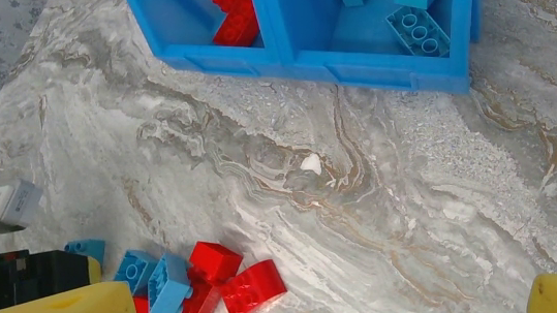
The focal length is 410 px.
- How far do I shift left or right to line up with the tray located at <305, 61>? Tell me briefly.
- Something like 0.7 inches left.
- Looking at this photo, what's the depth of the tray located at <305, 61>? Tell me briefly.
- It's about 13.3 inches away.
